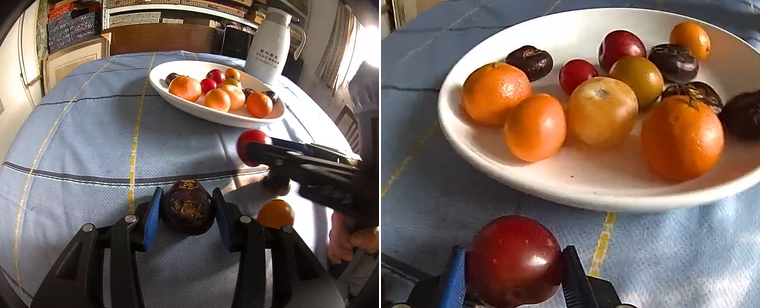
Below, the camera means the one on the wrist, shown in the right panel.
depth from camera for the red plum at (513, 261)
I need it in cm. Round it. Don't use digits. Eleven centimetres
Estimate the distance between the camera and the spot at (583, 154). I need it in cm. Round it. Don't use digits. Eighteen centimetres
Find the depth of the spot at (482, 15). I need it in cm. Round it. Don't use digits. Forty-five centimetres
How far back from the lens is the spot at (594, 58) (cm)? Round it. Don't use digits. Twenty-eight centimetres
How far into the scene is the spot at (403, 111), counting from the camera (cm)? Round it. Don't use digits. Twenty-seven centimetres
